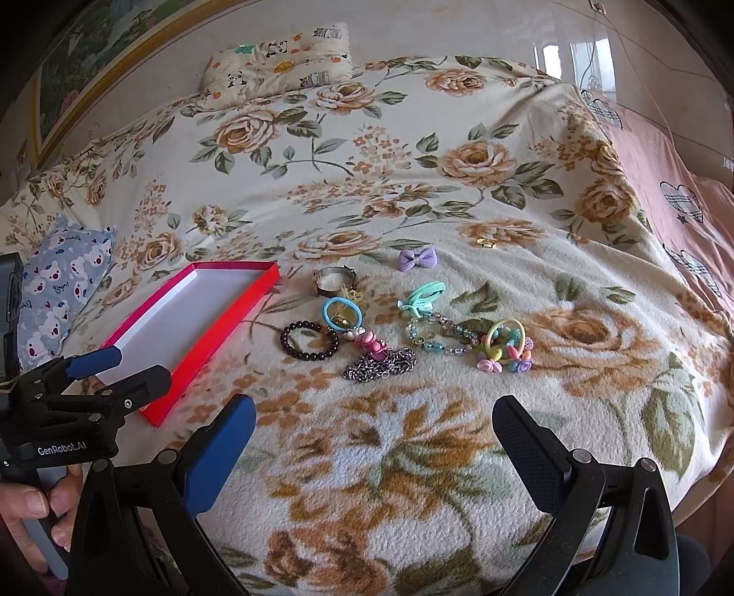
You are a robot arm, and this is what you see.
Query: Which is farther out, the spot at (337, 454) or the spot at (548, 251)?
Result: The spot at (548, 251)
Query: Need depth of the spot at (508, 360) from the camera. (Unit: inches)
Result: 8.1 inches
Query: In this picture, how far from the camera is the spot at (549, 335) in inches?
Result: 8.6 inches
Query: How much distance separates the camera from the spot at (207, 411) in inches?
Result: 8.3 inches
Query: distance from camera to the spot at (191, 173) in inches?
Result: 21.1 inches
